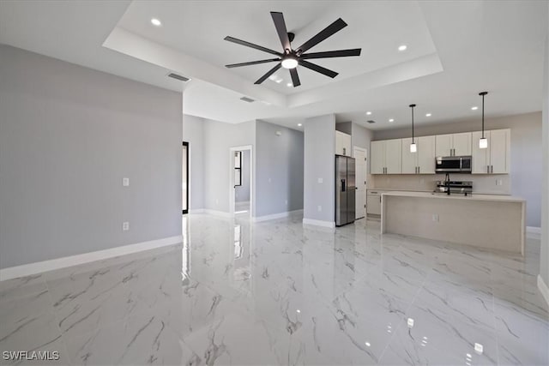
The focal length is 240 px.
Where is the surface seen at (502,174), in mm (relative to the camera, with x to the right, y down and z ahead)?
(5522, -208, 5848)

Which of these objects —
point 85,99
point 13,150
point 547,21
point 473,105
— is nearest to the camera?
point 547,21

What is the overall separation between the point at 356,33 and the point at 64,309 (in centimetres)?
426

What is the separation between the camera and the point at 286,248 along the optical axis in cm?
419

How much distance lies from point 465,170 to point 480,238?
94.3 inches

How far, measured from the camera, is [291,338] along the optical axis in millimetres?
1848

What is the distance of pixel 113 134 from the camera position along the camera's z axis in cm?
367

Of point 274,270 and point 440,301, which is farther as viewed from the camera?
point 274,270

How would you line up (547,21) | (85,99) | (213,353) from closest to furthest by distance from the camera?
(213,353)
(547,21)
(85,99)

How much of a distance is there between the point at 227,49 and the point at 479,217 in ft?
16.7

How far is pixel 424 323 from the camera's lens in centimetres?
204

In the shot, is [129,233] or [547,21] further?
[129,233]

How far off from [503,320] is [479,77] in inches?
131

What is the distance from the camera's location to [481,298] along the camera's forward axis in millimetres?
2455

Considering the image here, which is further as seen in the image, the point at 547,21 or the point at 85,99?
the point at 85,99

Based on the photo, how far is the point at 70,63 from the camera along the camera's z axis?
10.8ft

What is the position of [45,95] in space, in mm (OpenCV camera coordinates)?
(-2953, -1130, 3115)

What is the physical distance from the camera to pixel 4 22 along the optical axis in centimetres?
245

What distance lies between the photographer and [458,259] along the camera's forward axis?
143 inches

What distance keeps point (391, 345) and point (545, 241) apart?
213cm

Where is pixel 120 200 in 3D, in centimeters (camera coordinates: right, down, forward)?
(-239, 27, 375)

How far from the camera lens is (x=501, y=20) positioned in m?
2.29

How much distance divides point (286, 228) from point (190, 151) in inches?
169
